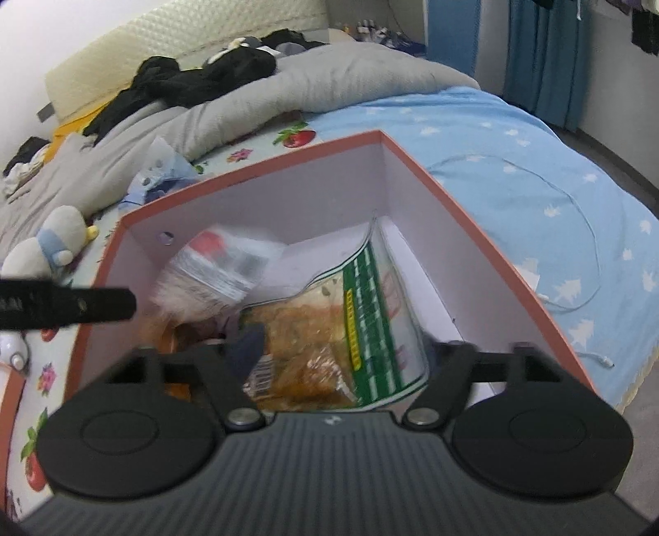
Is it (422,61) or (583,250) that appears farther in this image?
(422,61)

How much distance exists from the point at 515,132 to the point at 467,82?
0.804ft

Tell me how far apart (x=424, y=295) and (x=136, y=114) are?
0.841 meters

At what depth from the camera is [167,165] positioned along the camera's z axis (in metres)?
0.497

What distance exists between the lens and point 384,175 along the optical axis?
0.337 m

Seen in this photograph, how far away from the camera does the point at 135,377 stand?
7.2 cm

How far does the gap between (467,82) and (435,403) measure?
32.18 inches

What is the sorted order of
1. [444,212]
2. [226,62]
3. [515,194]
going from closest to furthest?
[444,212] → [515,194] → [226,62]

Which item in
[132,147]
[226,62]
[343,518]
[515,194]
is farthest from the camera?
[226,62]

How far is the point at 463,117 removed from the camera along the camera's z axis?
55.3cm

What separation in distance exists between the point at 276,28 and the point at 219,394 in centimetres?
195.5

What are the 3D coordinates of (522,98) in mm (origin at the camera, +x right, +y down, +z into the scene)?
(1330, -1116, 1654)

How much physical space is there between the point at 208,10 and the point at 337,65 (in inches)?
51.65

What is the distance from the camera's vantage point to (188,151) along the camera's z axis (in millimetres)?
570

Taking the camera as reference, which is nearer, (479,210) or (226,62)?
(479,210)

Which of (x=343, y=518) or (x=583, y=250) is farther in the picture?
(x=583, y=250)

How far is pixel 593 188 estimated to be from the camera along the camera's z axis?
1.192ft

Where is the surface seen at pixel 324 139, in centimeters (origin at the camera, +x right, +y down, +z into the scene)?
(-1.9, -21.9, 54.6)

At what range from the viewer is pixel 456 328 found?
26.0 centimetres

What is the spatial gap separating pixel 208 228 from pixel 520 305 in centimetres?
31.4

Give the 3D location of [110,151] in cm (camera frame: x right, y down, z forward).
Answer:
(-51.5, -24.0, 53.4)

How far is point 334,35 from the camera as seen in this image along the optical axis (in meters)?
1.254

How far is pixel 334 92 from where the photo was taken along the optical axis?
60.8 cm
